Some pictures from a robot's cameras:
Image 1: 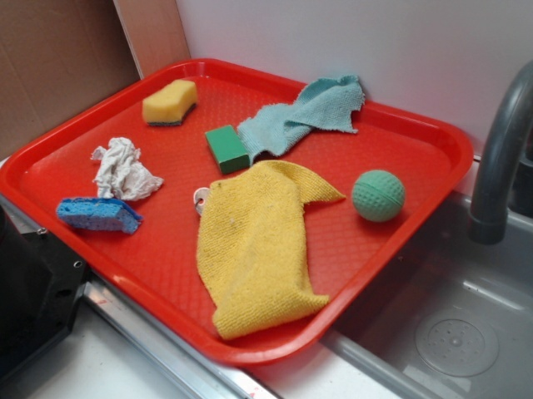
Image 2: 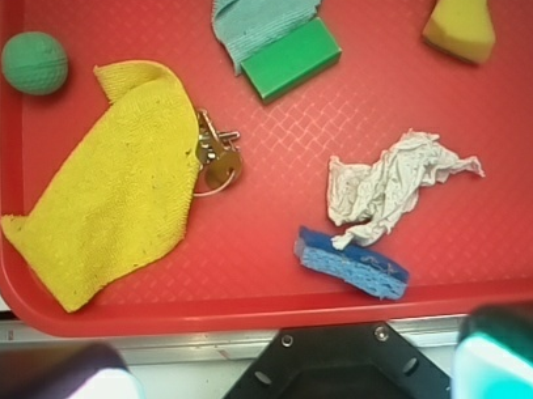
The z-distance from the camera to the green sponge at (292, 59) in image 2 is 29.9 centimetres.
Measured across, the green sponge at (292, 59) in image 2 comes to 3.5 centimetres.
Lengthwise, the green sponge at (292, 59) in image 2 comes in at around 6.6 centimetres.
